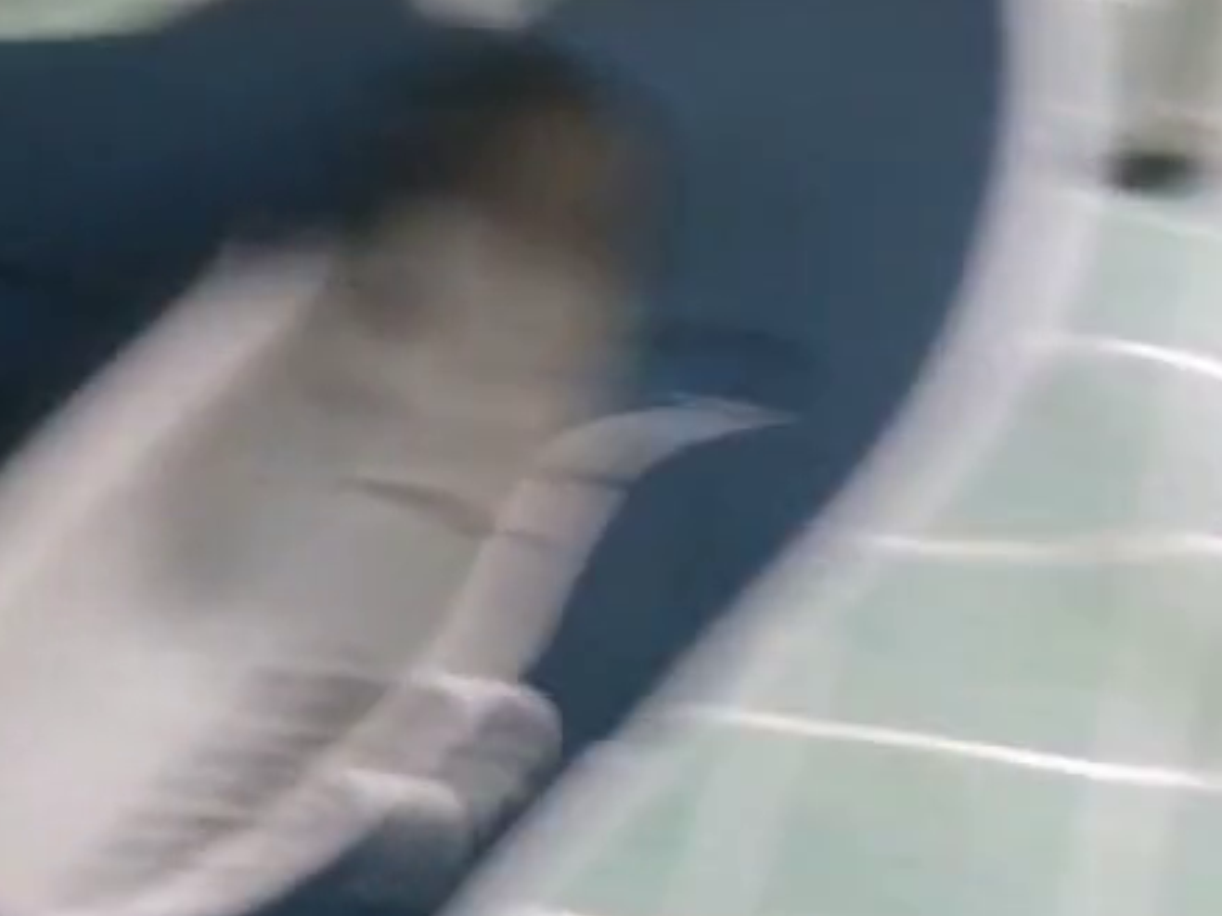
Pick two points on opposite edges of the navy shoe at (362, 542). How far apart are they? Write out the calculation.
Actual size ≈ 7.9 cm
Endpoints: (136, 345), (610, 758)
Size in pixels = √((610 - 136)² + (758 - 345)²) = 629 px
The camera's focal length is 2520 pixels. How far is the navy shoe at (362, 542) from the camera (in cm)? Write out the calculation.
Distance = focal length · actual size / size in pixels = 2520 · 7.9 / 629 = 31.7 cm
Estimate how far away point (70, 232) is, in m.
0.335
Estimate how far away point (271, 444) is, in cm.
35.4
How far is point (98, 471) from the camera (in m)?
0.304
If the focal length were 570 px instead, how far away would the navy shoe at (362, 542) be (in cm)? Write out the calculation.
Distance = focal length · actual size / size in pixels = 570 · 7.9 / 629 = 7.2 cm
